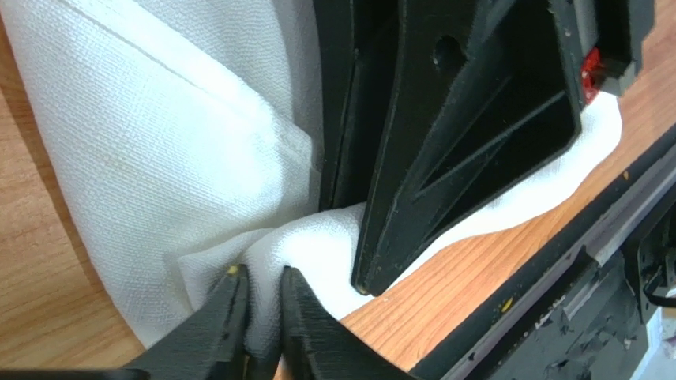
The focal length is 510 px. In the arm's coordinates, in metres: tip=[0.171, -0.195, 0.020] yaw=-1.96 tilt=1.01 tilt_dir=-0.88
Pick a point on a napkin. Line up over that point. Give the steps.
Napkin: pixel (157, 129)
Going straight down, the gripper lands at: (231, 275)
Gap right in the picture ~ -0.031 m
Gap up in the picture ~ 0.042 m
Picture right, in the arm's axes = (cos(yaw), sin(yaw)) = (cos(-1.96), sin(-1.96)) = (-0.379, -0.925)
Picture up, in the arm's axes = (-sin(yaw), cos(yaw)) = (0.925, -0.379)
Move = gap right * picture right + gap up * picture up = -0.031 * (-0.379, -0.925) + 0.042 * (0.925, -0.379) = (0.051, 0.013) m
Goal = tip + move = (0.171, -0.195) + (0.051, 0.013) = (0.222, -0.182) m
Length of the move = sqrt(0.051**2 + 0.013**2) = 0.053 m
Already lined up (within 0.02 m)? 0.053 >= 0.02, so no
